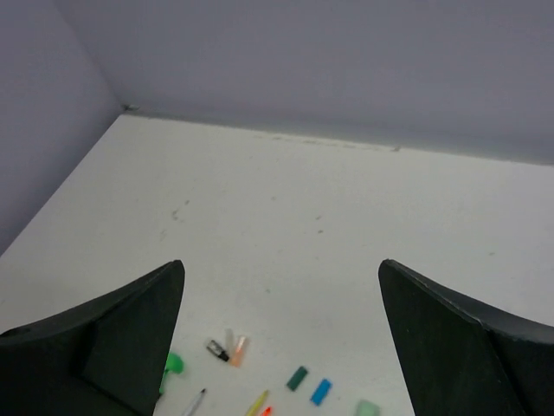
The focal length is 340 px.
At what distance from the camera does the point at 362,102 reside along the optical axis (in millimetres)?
615

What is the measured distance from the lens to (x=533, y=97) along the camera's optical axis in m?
0.505

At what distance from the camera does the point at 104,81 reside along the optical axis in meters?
0.813

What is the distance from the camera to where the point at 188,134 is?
0.745 m

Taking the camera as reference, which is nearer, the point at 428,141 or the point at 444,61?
the point at 444,61

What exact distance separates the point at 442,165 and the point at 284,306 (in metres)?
0.362

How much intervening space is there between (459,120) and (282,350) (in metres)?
0.473

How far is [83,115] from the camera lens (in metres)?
0.785

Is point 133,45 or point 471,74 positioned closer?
point 471,74

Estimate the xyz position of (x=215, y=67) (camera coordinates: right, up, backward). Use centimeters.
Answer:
(-13.5, 28.6, -66.3)

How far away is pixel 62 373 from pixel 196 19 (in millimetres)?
651

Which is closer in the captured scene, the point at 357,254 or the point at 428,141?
the point at 357,254

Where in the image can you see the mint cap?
(368,407)

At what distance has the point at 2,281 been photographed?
1.961 feet

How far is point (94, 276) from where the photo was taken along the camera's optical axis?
1.872 feet

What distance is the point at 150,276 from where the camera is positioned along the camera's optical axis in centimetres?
11.9

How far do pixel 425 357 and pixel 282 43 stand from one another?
577 millimetres

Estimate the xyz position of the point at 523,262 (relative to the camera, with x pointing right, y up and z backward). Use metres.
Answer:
(0.332, -0.068, -0.467)
